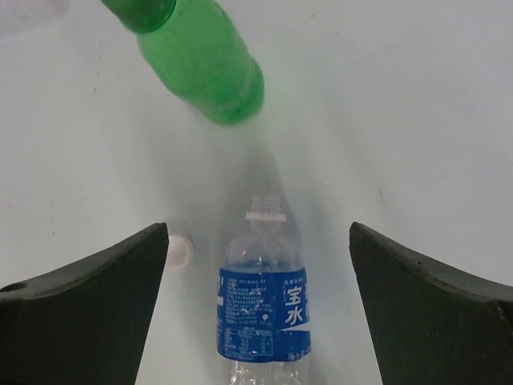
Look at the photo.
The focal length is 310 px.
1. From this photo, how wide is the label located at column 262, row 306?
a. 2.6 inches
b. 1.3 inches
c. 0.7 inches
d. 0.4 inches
a
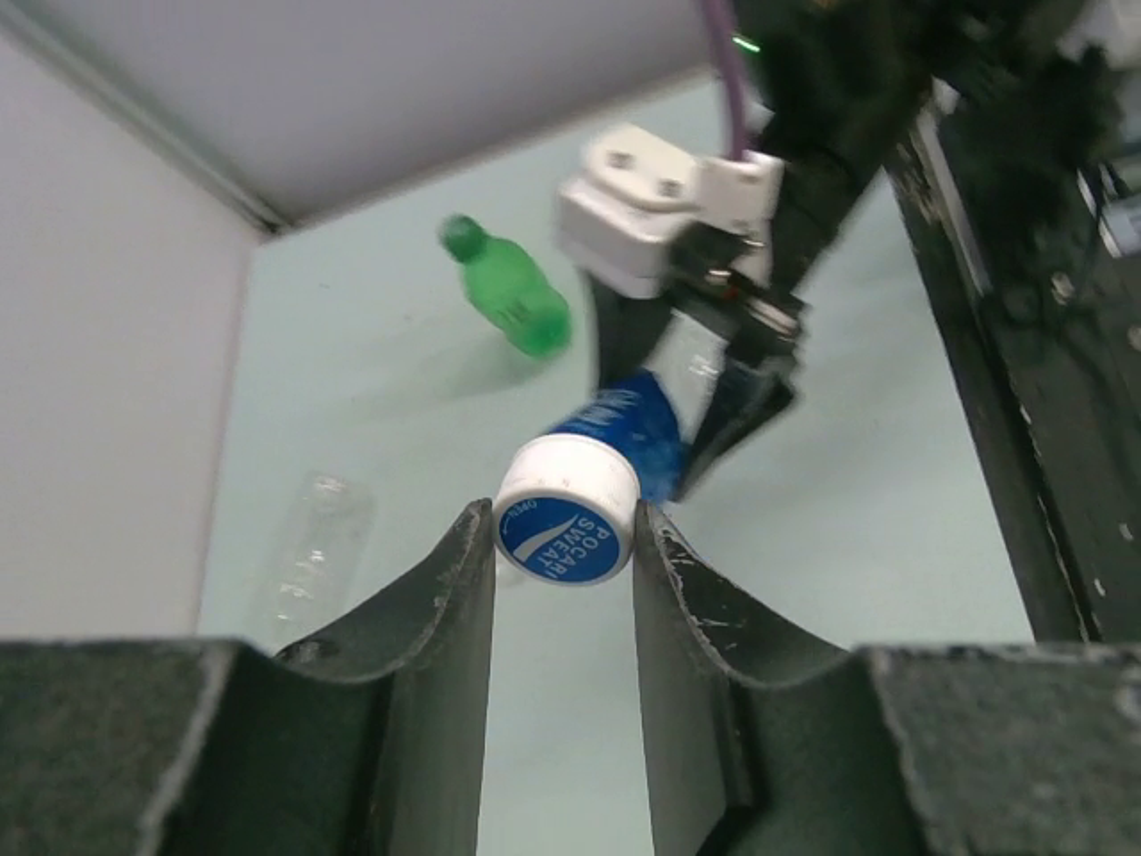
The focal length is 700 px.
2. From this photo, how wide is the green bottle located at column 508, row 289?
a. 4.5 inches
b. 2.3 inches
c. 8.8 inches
b
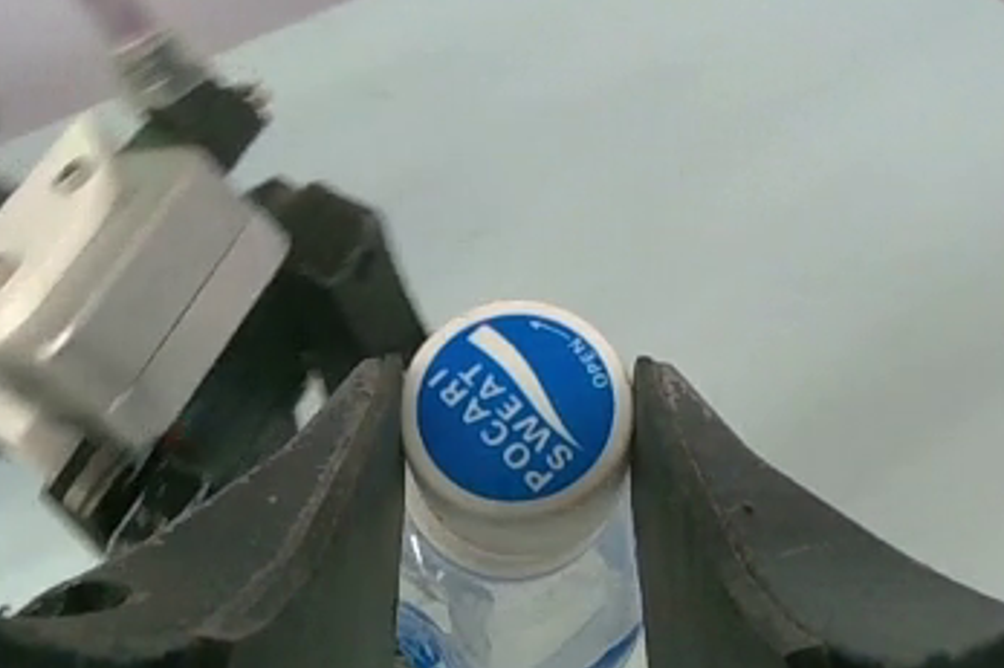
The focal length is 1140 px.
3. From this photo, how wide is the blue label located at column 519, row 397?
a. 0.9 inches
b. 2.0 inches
a
